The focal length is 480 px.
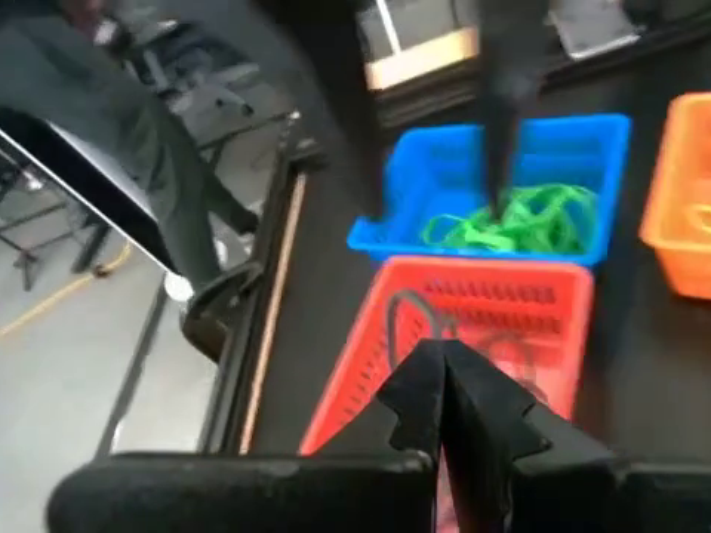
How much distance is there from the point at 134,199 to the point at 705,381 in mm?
1883

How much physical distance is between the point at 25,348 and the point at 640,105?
2546 millimetres

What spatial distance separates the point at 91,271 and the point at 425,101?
2342 millimetres

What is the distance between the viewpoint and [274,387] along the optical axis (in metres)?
0.341

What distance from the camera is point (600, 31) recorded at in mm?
393

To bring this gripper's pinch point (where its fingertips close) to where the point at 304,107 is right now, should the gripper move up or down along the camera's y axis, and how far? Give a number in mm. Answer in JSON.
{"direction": "up", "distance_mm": 63}

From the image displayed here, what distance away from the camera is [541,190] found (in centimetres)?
30.1

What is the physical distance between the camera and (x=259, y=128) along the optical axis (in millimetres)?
2611

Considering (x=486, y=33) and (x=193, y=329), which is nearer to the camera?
(x=486, y=33)

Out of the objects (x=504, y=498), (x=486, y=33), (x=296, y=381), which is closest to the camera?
(x=504, y=498)

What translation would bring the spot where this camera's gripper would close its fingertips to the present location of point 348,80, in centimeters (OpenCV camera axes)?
(-2.2, -7.3, 3.0)

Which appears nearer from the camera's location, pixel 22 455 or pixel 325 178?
pixel 325 178

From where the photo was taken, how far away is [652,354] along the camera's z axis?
0.769 feet

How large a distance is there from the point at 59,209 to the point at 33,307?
860mm

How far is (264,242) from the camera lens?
42.7 centimetres

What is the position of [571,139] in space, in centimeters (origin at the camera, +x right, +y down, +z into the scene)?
(13.7, -8.0, 29.3)

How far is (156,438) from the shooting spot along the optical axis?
151.2 cm

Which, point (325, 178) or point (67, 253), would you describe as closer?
point (325, 178)

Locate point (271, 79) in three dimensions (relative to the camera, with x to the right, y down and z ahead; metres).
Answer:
(-0.022, -0.050, 0.130)

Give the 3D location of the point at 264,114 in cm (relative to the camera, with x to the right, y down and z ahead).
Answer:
(-49.1, -82.9, 268.1)

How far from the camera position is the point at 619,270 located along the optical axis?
0.271 meters

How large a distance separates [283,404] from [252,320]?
77mm

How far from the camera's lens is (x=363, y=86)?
14.4cm

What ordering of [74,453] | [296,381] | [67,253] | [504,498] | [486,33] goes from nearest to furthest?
[504,498] → [486,33] → [296,381] → [74,453] → [67,253]

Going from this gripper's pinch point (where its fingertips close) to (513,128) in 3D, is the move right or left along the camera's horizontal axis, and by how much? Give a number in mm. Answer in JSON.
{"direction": "right", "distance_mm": 18}

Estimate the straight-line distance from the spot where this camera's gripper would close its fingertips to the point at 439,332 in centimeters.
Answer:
18.9

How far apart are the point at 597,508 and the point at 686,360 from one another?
9.44 inches
